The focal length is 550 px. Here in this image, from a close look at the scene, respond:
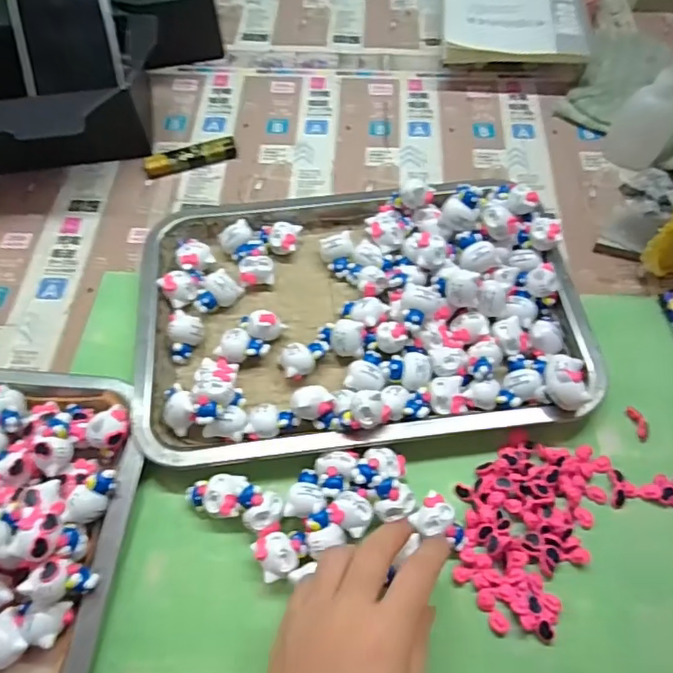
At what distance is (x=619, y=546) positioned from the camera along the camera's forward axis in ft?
1.057

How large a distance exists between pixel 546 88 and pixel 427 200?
231mm

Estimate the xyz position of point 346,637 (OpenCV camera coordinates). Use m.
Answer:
(0.005, 0.128, 0.230)

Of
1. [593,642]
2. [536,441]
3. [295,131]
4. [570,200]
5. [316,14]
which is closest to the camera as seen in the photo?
[593,642]

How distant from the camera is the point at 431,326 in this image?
380 mm

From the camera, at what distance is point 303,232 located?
17.85 inches

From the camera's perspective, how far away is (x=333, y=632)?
233 millimetres

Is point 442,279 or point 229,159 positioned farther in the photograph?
point 229,159

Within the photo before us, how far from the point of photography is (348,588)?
0.828 feet

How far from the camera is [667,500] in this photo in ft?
1.087

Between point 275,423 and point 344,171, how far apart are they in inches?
9.92

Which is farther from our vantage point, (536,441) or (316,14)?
(316,14)

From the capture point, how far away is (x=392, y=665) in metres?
0.226

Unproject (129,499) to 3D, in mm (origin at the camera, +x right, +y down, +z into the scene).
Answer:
(-125, 99, 336)

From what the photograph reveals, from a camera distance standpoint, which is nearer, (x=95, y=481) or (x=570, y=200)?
(x=95, y=481)

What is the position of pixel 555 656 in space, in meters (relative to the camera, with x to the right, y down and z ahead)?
(0.121, 0.176, 0.295)

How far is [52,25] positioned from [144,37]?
0.302ft

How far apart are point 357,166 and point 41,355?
30.1 centimetres

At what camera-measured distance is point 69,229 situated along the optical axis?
46.9 centimetres

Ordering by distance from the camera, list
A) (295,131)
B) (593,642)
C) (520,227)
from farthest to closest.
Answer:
1. (295,131)
2. (520,227)
3. (593,642)

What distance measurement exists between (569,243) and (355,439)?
247 millimetres

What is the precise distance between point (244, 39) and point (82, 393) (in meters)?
0.421

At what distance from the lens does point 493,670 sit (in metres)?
0.292
